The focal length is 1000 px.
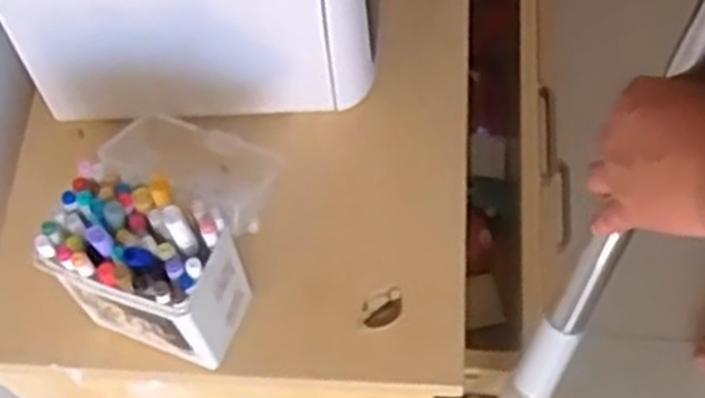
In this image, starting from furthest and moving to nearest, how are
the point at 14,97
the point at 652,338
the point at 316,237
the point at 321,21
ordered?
the point at 652,338
the point at 14,97
the point at 316,237
the point at 321,21

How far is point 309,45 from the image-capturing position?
687 millimetres

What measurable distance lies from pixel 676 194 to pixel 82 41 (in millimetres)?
415

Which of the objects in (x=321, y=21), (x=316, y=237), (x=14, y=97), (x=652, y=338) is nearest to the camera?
(x=321, y=21)

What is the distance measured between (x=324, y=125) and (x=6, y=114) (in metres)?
0.265

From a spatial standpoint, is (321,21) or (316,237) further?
(316,237)

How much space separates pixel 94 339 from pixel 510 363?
0.999 feet

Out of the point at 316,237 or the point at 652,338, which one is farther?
the point at 652,338

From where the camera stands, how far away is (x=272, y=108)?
76.4 cm

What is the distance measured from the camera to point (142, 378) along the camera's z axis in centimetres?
73.0

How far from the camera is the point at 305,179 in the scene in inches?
30.02

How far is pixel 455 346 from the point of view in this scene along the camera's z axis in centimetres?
70.7

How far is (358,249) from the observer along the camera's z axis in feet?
2.429

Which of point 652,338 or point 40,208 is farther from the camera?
point 652,338

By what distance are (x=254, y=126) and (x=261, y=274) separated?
0.397 ft

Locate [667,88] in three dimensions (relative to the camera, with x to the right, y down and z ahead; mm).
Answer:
(160, -56, 509)

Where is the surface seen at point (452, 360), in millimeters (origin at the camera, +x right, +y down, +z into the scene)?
(70, 112, 703)

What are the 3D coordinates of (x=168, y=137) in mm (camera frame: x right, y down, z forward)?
(-128, -43, 695)

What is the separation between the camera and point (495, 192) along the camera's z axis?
0.883 meters

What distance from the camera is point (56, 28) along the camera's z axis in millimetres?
672

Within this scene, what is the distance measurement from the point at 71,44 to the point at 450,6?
0.988 ft

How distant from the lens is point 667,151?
481 mm

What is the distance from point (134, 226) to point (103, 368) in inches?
6.03
